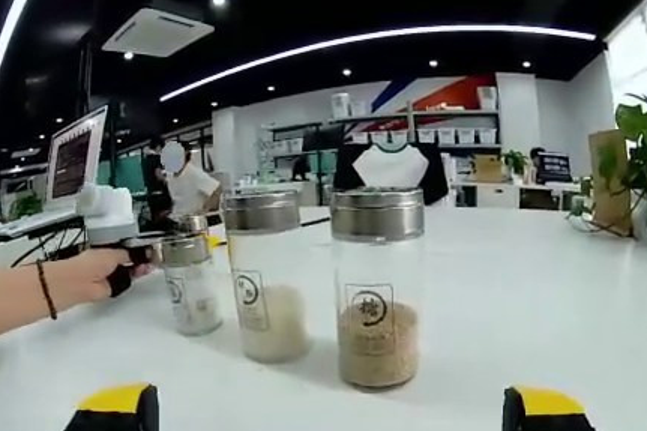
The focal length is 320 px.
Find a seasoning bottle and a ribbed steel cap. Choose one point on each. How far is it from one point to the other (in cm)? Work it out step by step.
Seasoning bottle: at (188, 265), depth ≈ 24.8 cm
Ribbed steel cap: at (374, 212), depth ≈ 15.8 cm
Difference across the image ≈ 14.6 cm
Depth difference = 24.8 − 15.8 = 9.0 cm
Straight-line distance = √(difference across the image² + depth difference²) = √(14.6² + 9.0²) = 17.2 cm
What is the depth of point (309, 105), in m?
5.293
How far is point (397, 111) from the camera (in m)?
4.852
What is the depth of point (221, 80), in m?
4.852
